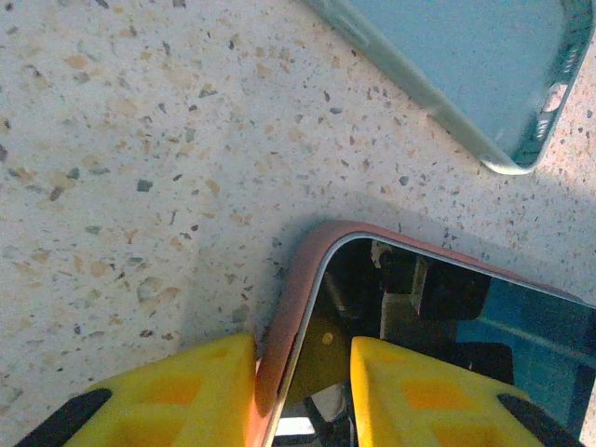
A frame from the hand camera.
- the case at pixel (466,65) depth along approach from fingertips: 0.06 m.
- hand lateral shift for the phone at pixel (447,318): Right 0.05 m.
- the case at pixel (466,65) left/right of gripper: Right.
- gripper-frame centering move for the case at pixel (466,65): Right 0.05 m / up 0.07 m.
